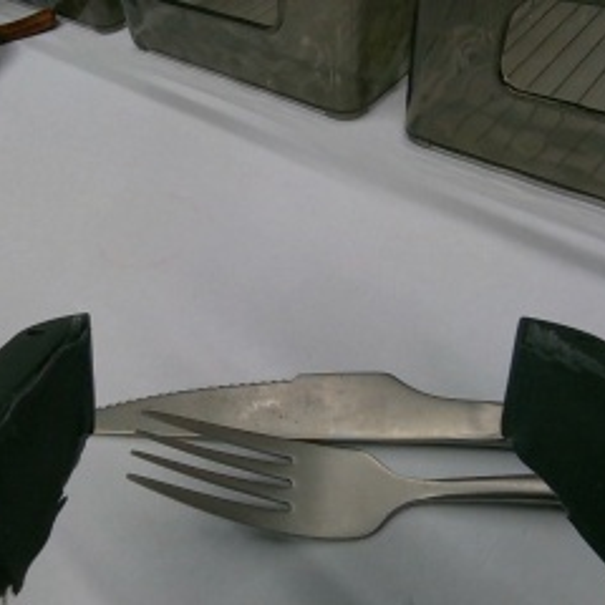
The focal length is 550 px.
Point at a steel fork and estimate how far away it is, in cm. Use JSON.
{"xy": [331, 490], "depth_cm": 13.3}
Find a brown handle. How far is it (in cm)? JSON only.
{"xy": [8, 31], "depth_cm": 32.9}
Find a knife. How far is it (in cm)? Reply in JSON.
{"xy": [349, 407], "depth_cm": 14.6}
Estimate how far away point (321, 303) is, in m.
0.171
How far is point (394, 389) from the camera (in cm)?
14.7
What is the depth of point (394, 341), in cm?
15.8
